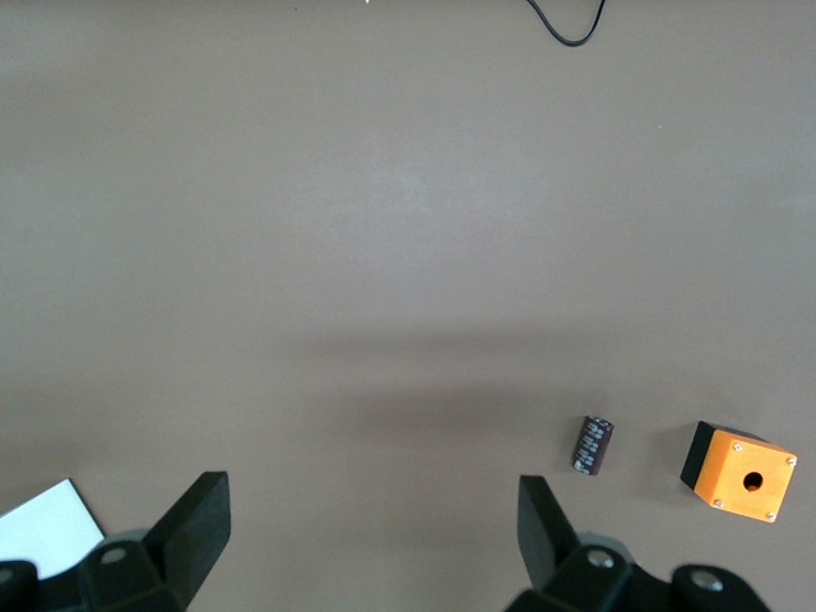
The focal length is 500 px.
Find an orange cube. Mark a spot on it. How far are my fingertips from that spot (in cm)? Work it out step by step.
Where the fingertips would meet: at (378, 487), depth: about 16.4 cm
Orange cube: at (740, 473), depth: about 51.4 cm
Ahead = object depth - fingertip depth = 51.4 - 16.4 = 35.0 cm
Right of the fingertips: about 35.7 cm
Down from the fingertips: about 11.5 cm
Distance = sqrt(ahead^2 + right^2 + down^2) = sqrt(35.0^2 + 35.7^2 + 11.5^2) = 51.3 cm
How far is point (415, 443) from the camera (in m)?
0.587
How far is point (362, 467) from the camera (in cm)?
59.3
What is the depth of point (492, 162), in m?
0.551
